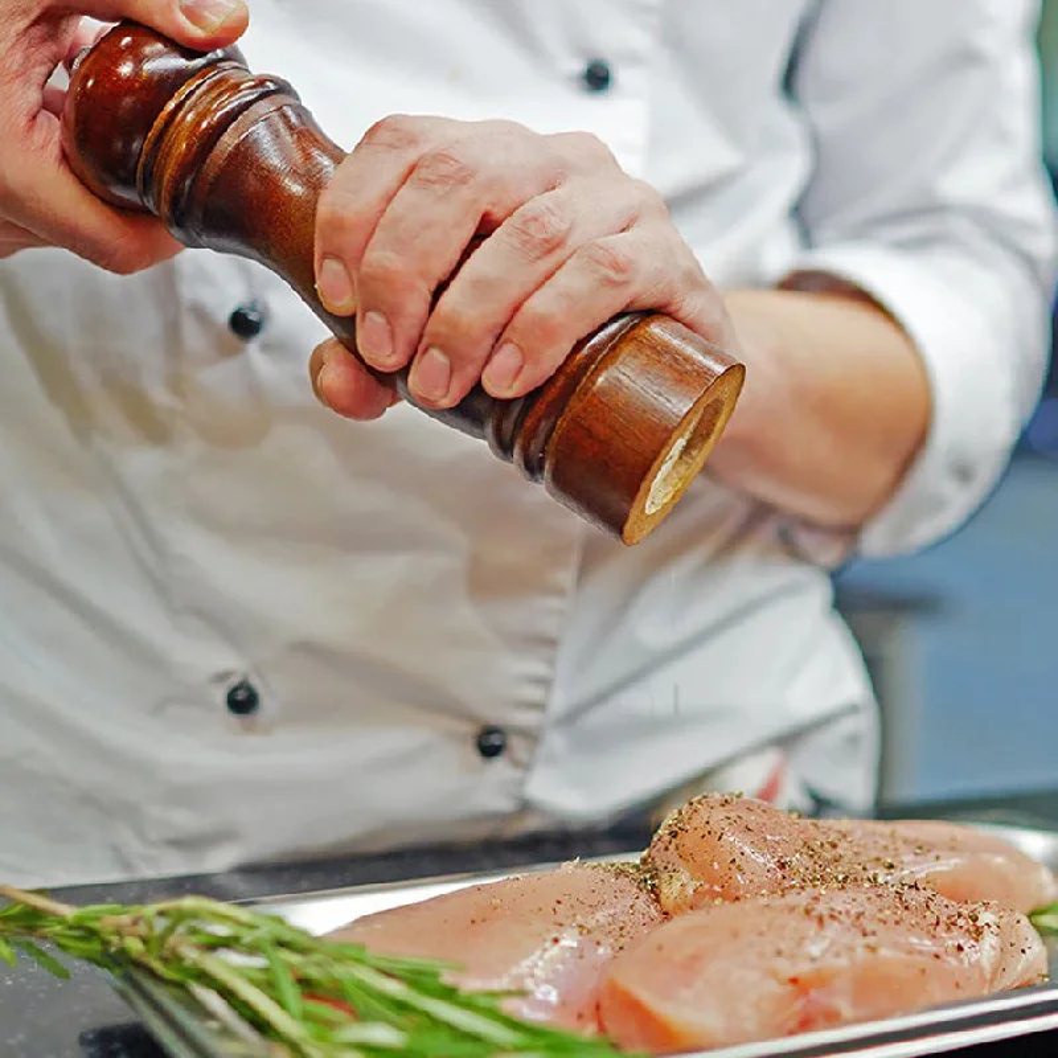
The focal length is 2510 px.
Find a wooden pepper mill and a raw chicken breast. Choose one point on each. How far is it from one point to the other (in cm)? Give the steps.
Wooden pepper mill: at (269, 213), depth ~ 75.2 cm
Raw chicken breast: at (810, 966), depth ~ 70.4 cm
Difference across the image ~ 26.7 cm
Depth difference = 75.2 - 70.4 = 4.8 cm
Straight-line distance = sqrt(difference across the image**2 + depth difference**2) = sqrt(26.7**2 + 4.8**2) = 27.1 cm
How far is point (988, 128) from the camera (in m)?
1.08
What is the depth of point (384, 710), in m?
0.97
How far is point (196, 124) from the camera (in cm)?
74.7
